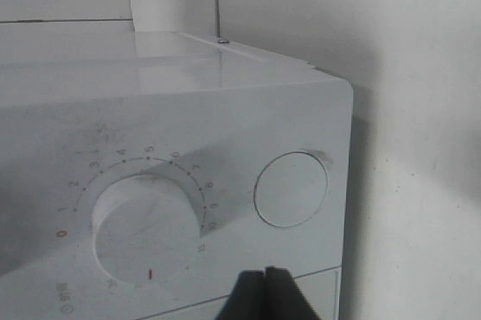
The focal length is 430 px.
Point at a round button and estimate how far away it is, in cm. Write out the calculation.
Pixel: (290, 189)
Opposite edges: (263, 217), (319, 161)
Span in the image = √((319 − 263)² + (217 − 161)²) = 79 px
Real span ≈ 3.4 cm
Distance from the camera = focal length × real span / span in the image = 430 × 3.4 / 79 = 18.5 cm
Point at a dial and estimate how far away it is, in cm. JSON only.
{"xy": [147, 227], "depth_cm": 14.8}
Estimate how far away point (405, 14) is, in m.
0.172
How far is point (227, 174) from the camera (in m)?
0.171
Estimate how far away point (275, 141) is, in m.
0.174
